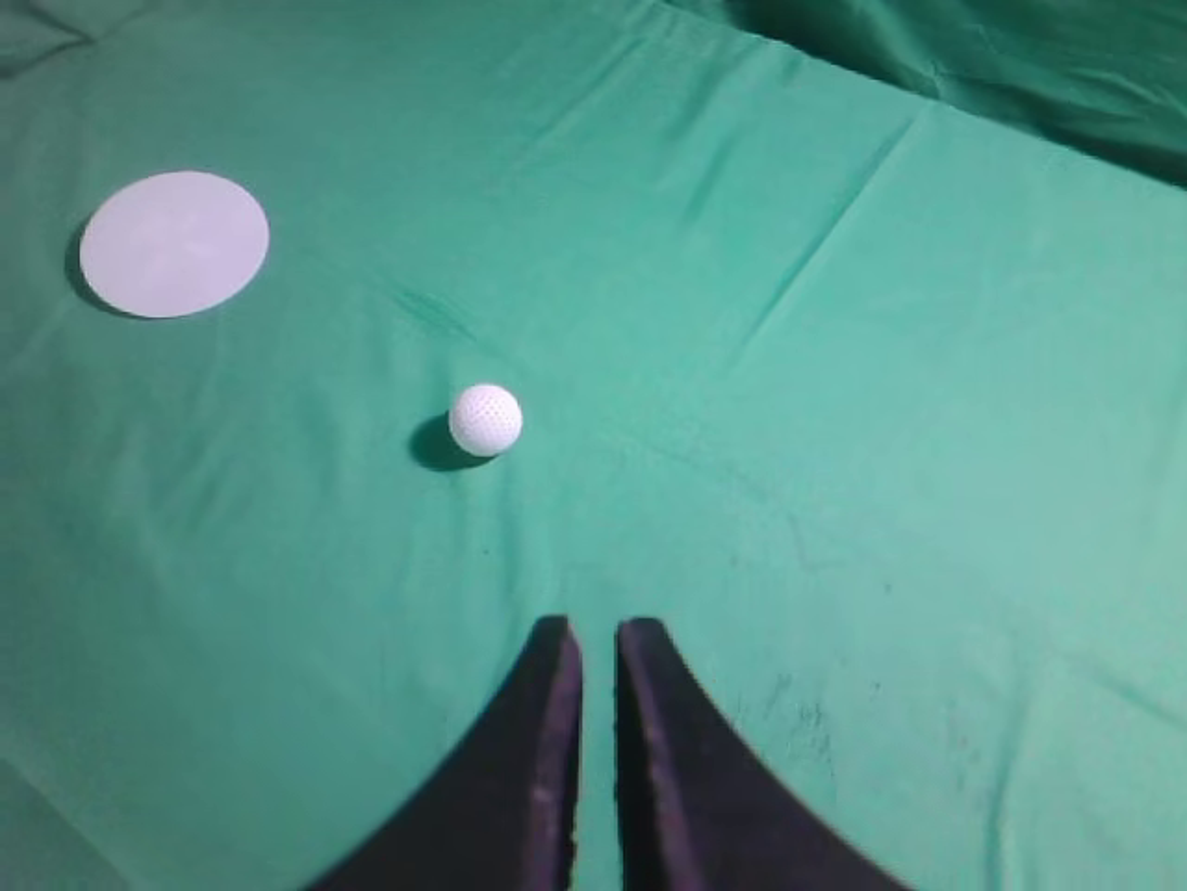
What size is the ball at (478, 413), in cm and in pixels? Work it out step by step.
Real size: about 4.0 cm
Edge pixels: (460, 394), (511, 446)
Size in the image = sqrt((511 - 460)^2 + (446 - 394)^2) = 73 px
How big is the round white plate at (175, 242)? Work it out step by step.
Real size: about 12.4 cm
Edge pixels: (80, 244), (268, 244)
Size in the image = 268 - 80 = 188 px
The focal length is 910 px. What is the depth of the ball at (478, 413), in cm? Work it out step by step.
Distance = focal length * real size / size in the image = 910 * 4.0 / 73 = 49.9 cm
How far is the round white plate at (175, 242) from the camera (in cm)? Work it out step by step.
Distance = focal length * real size / size in the image = 910 * 12.4 / 188 = 60.0 cm
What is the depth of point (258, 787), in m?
0.426
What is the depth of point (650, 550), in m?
0.485
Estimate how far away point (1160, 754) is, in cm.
41.5
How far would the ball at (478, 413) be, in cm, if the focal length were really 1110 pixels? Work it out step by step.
Distance = focal length * real size / size in the image = 1110 * 4.0 / 73 = 60.8 cm
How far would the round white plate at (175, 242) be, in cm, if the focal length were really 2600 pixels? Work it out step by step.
Distance = focal length * real size / size in the image = 2600 * 12.4 / 188 = 171.5 cm
